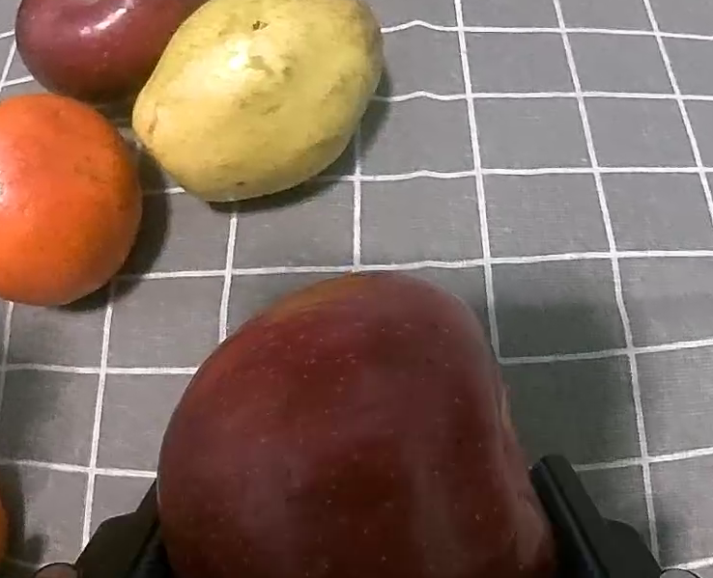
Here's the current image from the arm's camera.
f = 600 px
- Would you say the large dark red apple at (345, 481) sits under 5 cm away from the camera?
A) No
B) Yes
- A) No
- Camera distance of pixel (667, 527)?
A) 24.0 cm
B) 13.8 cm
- B) 13.8 cm
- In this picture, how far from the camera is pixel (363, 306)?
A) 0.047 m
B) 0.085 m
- B) 0.085 m
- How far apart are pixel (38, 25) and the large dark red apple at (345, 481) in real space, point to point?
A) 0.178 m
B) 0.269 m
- A) 0.178 m
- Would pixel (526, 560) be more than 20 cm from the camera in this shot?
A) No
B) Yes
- A) No
